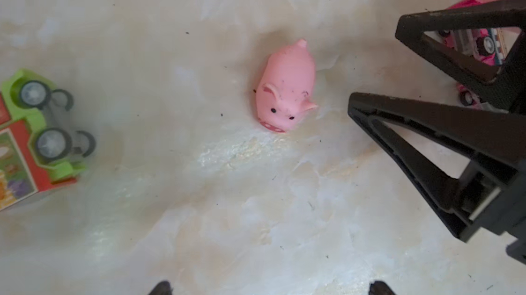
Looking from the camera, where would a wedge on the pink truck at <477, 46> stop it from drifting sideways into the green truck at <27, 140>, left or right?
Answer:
Left
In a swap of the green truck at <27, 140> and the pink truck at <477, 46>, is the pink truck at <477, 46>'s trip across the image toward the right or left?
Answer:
Left
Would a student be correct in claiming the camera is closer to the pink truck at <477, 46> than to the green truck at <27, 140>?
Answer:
No
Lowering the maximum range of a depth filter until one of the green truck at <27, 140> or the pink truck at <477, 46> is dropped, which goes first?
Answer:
The pink truck
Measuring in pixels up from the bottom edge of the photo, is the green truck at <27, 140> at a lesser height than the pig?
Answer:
Yes
